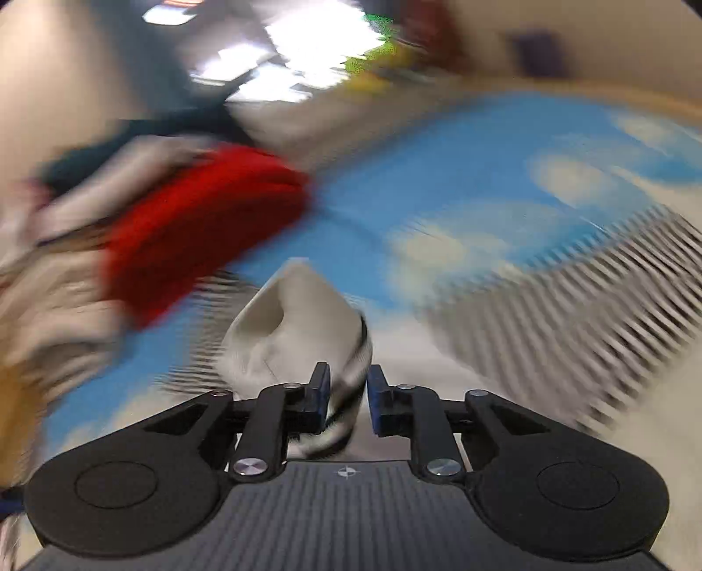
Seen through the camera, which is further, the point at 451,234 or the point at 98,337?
the point at 98,337

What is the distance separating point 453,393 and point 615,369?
159 mm

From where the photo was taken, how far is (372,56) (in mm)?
1092

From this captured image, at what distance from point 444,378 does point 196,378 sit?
36.7 centimetres

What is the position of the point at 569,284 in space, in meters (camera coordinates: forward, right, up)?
(0.306, 0.247, 0.012)

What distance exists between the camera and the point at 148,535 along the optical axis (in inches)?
1.34

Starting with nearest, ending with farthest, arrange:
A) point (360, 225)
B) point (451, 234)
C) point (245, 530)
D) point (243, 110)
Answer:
point (245, 530)
point (451, 234)
point (360, 225)
point (243, 110)

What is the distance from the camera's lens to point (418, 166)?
724mm

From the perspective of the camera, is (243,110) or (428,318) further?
(243,110)

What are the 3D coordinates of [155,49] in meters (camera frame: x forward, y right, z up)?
(1.190, -1.056, 1.355)

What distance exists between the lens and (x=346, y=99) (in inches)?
43.36

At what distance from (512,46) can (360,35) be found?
1023 millimetres

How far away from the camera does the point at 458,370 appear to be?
0.304m

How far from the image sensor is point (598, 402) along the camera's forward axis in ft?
0.674

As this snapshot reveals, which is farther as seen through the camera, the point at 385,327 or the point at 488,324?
the point at 385,327

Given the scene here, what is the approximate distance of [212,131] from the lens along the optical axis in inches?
30.99

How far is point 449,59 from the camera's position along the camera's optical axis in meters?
1.060

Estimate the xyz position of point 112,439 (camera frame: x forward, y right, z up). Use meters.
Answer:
(0.055, -0.054, -0.033)

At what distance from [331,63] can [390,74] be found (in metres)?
0.285

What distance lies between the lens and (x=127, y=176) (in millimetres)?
666

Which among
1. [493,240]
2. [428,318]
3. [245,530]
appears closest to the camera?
[245,530]

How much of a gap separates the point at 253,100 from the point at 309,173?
1.361ft

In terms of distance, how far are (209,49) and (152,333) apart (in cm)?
179.6
